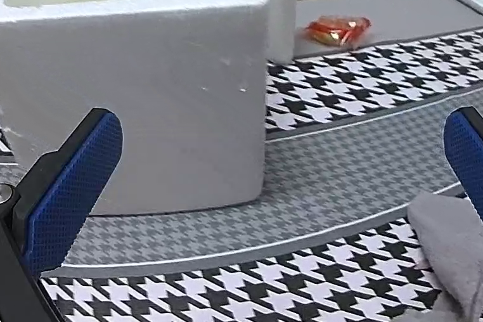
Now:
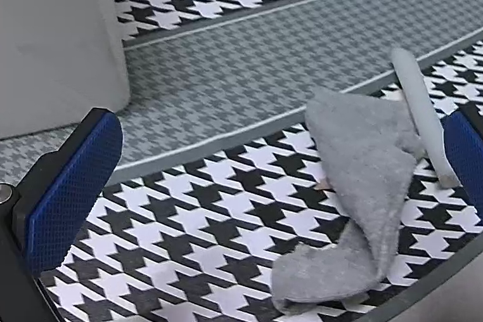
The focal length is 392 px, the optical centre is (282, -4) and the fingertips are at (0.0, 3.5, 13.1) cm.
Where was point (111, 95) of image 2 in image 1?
[250, 188]
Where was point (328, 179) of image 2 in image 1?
[427, 261]
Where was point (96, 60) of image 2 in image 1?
[246, 163]
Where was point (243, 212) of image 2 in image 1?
[359, 285]
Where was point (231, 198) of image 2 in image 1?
[350, 274]
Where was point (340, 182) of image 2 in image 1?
[440, 263]
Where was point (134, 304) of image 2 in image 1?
out of view
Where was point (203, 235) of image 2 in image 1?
[328, 303]
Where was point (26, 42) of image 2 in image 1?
[189, 145]
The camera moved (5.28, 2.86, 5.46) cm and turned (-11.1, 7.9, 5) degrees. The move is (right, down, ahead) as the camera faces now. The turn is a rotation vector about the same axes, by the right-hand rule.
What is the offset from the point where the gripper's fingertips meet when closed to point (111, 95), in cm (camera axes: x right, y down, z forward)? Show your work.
In image 1: (250, 188)
Lens distortion: too large to triangulate
Depth by eye ~ 21.2 cm
Right of the camera ~ -10.2 cm
Down from the camera ~ 5.9 cm
Offset = (right, down, depth) - fingertips = (-10.2, 5.9, 21.2) - (0.0, 3.5, 13.1) = (-10.2, 2.4, 8.1) cm
Would closing now pinch that exact spot? no
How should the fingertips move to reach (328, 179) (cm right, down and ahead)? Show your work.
In image 1: (427, 261)
Lens distortion: too large to triangulate
Depth by eye ~ 17.5 cm
Right of the camera ~ 2.2 cm
Down from the camera ~ 8.9 cm
Offset = (right, down, depth) - fingertips = (2.2, 8.9, 17.5) - (0.0, 3.5, 13.1) = (2.2, 5.4, 4.4) cm
Would closing now pinch that exact spot? no
